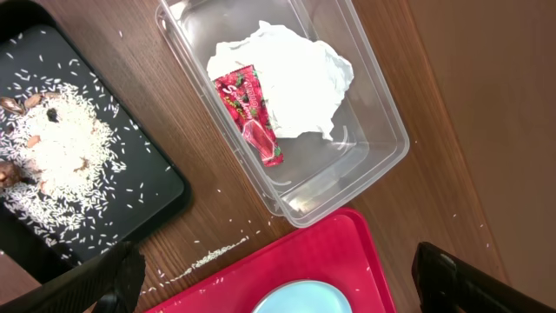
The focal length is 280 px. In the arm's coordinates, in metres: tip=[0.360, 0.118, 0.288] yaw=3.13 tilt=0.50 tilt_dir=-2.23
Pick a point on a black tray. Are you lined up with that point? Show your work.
Black tray: at (41, 48)
Where the gripper would land: (207, 168)
Error right in the picture ≈ -0.185 m
Error up in the picture ≈ 0.143 m
Picture right, in the arm's axes = (cos(yaw), sin(yaw)) = (cos(3.13), sin(3.13)) = (-1.000, 0.012)
Picture up, in the arm's axes = (-sin(yaw), cos(yaw)) = (-0.012, -1.000)
Move = error right × picture right + error up × picture up = -0.185 × (-1.000, 0.012) + 0.143 × (-0.012, -1.000) = (0.183, -0.145) m
Goal = tip + move = (0.360, 0.118) + (0.183, -0.145) = (0.543, -0.027) m
Length of the move = √(0.183² + (-0.145)²) = 0.233 m
Lined up (within 0.02 m)? 0.233 ≥ 0.02, so no
